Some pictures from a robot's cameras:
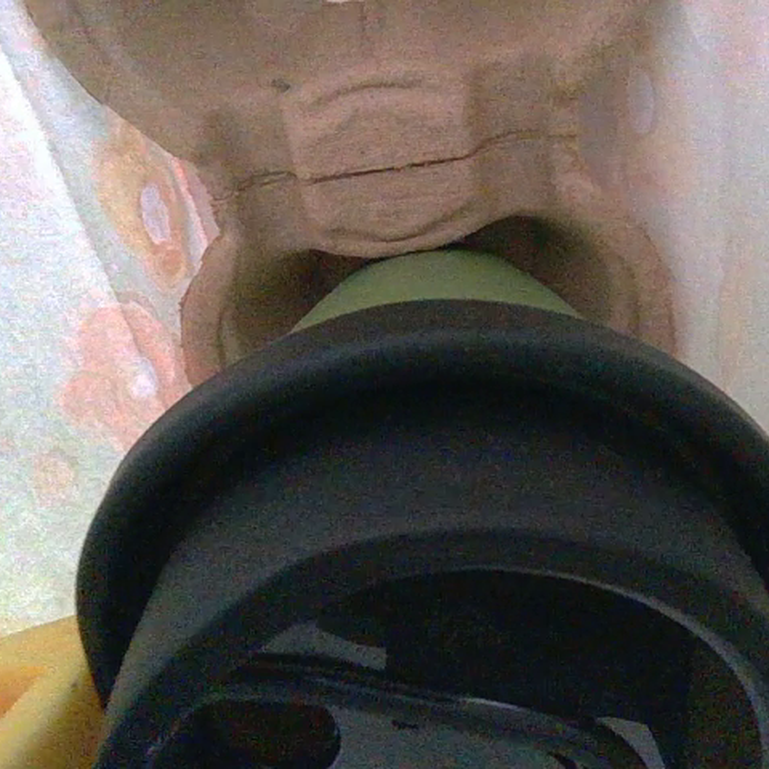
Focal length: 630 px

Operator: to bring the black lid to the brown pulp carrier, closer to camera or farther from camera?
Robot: Farther
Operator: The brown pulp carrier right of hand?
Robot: No
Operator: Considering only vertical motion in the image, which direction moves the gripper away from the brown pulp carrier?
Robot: Down
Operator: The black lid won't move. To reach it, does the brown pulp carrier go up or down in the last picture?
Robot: Down
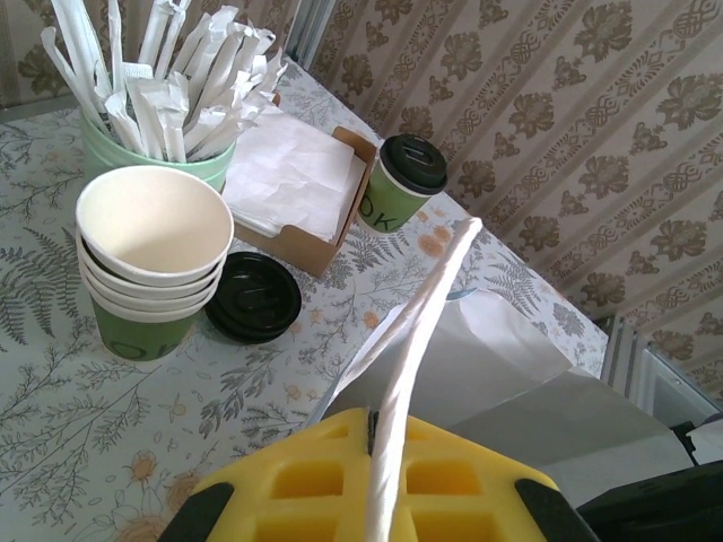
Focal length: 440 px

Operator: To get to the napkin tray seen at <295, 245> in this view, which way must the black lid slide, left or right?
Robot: Left
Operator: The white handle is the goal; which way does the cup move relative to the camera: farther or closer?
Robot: Closer
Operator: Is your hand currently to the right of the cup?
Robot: Yes
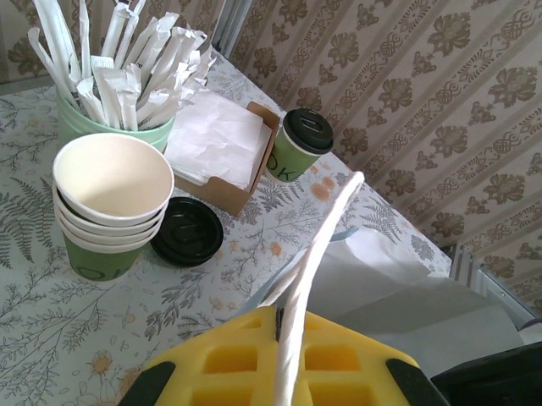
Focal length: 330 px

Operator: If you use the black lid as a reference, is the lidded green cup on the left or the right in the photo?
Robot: Right
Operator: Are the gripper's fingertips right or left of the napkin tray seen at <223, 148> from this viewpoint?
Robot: Right
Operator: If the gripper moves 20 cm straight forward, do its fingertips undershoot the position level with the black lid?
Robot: Yes
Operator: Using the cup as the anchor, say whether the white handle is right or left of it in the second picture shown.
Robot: Right
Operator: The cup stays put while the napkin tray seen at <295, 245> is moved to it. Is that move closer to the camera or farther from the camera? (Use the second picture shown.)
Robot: Closer
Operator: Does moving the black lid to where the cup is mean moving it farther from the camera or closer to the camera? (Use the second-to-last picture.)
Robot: Closer
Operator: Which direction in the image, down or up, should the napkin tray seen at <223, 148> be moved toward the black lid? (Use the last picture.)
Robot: Down
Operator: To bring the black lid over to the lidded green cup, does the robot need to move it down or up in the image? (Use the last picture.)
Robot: Up
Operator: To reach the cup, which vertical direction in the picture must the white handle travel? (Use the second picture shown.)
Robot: Up
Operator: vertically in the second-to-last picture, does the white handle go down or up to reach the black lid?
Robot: Up
